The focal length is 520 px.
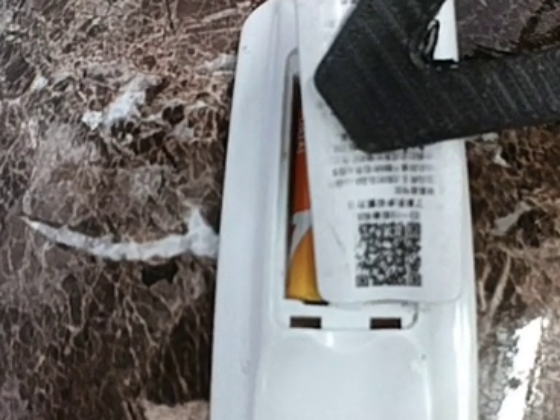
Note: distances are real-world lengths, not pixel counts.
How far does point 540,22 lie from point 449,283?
0.307 feet

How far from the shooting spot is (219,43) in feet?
0.439

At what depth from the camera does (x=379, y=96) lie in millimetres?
70

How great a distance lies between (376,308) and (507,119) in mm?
38

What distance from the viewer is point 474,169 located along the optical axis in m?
0.114

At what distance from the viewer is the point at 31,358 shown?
11.0 centimetres

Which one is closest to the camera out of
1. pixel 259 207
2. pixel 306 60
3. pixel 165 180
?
pixel 306 60

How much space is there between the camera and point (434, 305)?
0.079 meters

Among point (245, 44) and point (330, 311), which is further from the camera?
point (245, 44)

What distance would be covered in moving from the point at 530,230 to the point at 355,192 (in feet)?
0.175

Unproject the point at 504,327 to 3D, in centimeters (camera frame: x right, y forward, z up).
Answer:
(4.7, 10.1, -2.5)

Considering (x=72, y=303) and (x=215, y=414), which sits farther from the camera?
(x=72, y=303)

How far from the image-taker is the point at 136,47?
5.38 inches

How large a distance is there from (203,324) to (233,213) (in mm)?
26

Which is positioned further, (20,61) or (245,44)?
(20,61)

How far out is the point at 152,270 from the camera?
11.4cm

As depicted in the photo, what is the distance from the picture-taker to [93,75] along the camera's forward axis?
13.5 centimetres

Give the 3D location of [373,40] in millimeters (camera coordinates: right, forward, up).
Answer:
(12, 68, 23)

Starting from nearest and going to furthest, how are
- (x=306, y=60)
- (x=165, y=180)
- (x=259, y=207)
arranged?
(x=306, y=60) → (x=259, y=207) → (x=165, y=180)

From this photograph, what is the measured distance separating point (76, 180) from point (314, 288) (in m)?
0.071

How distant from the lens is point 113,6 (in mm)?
144

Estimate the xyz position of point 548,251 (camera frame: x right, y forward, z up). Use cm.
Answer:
(6.0, 10.6, -0.9)
